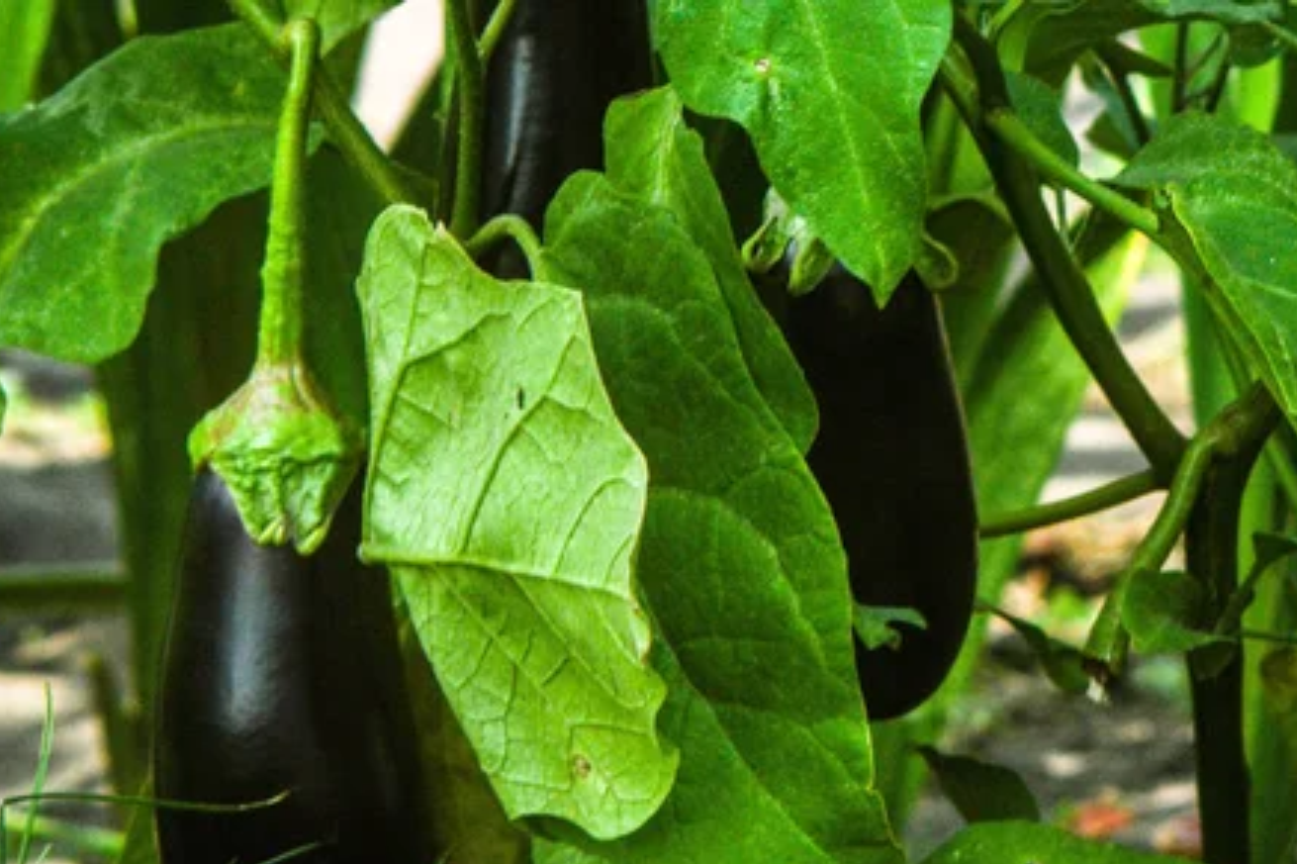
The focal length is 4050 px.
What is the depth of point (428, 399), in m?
1.030
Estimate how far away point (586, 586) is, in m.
0.974
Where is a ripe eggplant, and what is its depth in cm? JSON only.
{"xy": [286, 749], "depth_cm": 113.6}
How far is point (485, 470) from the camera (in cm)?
100.7
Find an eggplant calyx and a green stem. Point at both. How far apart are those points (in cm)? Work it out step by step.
Eggplant calyx: at (280, 455), depth ≈ 105.3 cm
Green stem: at (1215, 666), depth ≈ 121.9 cm
Offset across the image ≈ 27.6 cm
Depth offset = 121.9 - 105.3 = 16.6 cm
Total distance = sqrt(offset across the image^2 + depth offset^2) = sqrt(27.6^2 + 16.6^2) = 32.2 cm
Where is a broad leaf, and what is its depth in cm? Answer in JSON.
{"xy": [725, 586], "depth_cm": 103.7}
